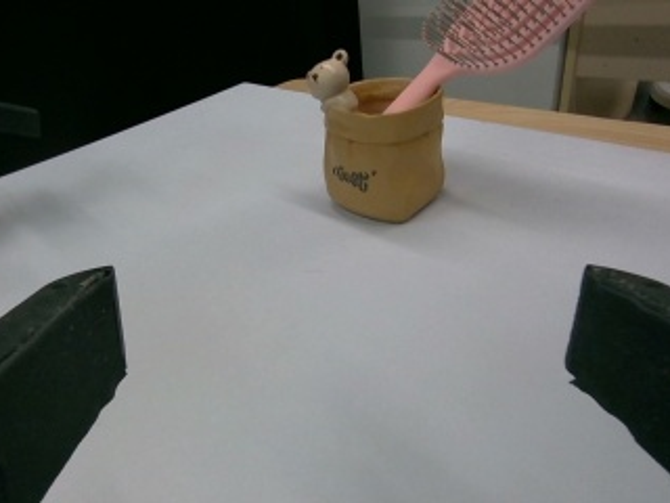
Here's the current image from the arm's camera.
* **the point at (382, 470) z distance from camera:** 173 mm
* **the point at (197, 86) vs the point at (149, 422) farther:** The point at (197, 86)
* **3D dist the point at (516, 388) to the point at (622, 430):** 38 mm
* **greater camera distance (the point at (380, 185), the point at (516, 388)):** The point at (380, 185)
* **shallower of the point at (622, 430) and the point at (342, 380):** The point at (622, 430)
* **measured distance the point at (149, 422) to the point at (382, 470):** 108 mm
